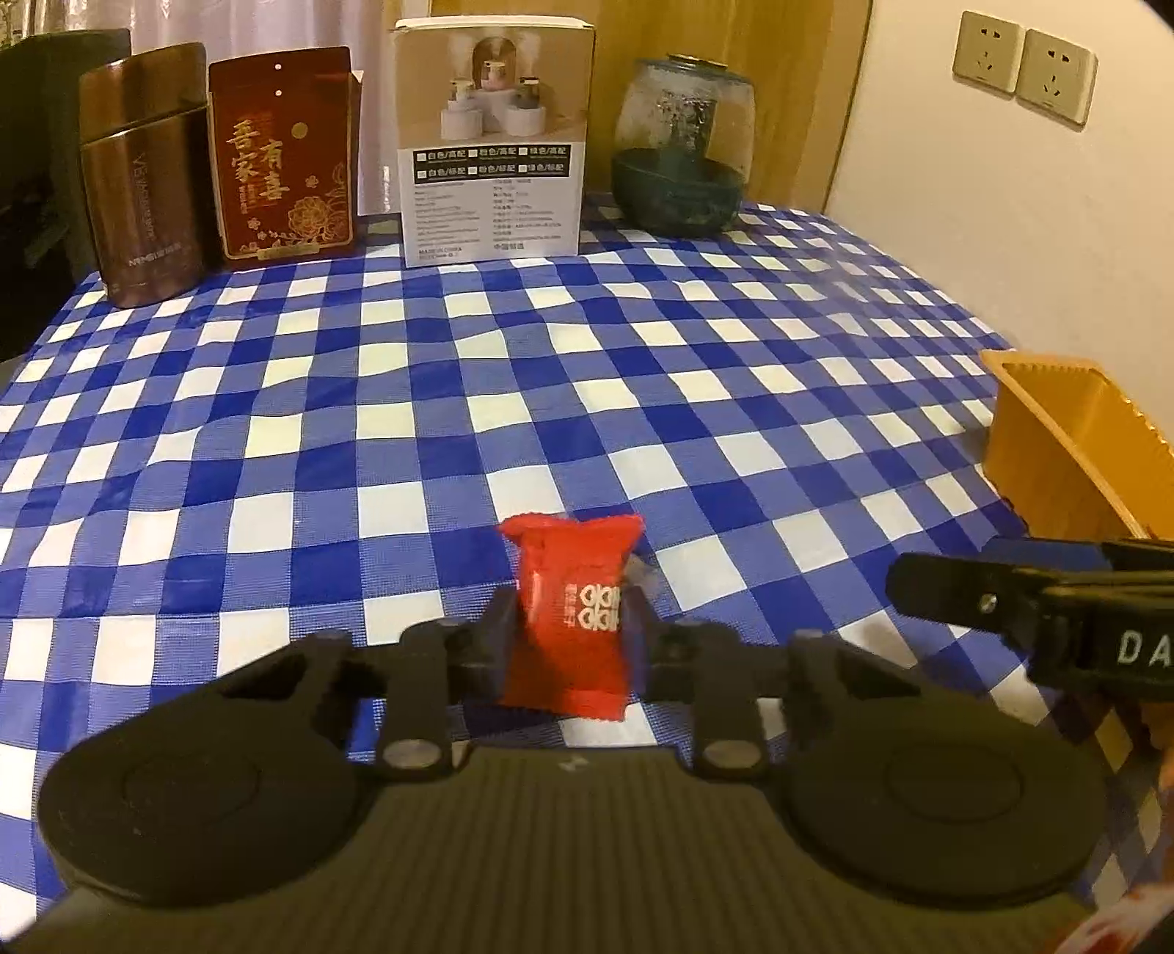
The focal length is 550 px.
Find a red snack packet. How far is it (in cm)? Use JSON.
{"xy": [569, 617], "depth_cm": 14.9}
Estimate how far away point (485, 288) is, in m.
0.357
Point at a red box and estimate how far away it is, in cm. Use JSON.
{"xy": [283, 155], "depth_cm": 31.2}
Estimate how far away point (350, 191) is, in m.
0.354
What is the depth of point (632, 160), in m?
0.429
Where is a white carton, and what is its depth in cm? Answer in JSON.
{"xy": [492, 147], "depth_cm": 33.4}
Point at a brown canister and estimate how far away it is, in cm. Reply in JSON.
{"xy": [144, 177], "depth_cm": 26.0}
